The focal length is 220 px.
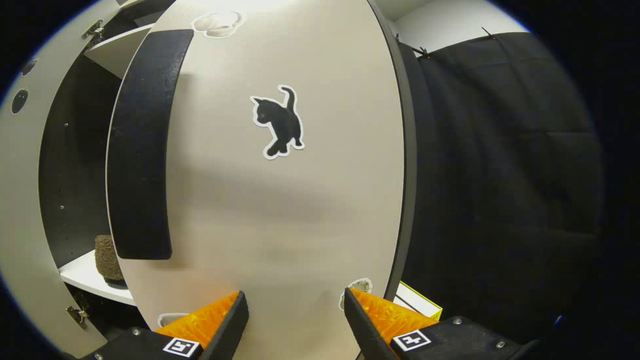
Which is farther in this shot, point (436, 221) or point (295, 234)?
point (436, 221)

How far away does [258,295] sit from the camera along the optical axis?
0.13 m

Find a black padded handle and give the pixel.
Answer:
(140, 150)

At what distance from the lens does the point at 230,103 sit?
11.6 centimetres

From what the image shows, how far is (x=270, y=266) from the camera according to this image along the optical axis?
5.26 inches

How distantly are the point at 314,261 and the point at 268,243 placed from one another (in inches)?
1.67

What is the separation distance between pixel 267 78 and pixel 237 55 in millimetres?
31

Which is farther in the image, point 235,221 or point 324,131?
point 324,131

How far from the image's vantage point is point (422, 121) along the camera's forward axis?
0.85 meters

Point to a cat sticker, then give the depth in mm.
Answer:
(278,122), 132 mm

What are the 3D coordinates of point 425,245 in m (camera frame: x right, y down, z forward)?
(0.475, 0.311, 0.803)

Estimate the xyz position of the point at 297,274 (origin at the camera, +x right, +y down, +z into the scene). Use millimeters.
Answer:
(-16, 81, 143)

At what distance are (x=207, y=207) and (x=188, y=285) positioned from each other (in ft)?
0.22

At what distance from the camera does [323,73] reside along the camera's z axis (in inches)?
5.81

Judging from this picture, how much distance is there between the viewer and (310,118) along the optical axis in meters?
0.14

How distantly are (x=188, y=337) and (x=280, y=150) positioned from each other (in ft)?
0.47

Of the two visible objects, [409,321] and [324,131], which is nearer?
[409,321]

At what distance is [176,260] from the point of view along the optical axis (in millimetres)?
102

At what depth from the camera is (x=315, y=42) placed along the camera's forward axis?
0.14 meters

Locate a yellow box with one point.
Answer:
(419,301)
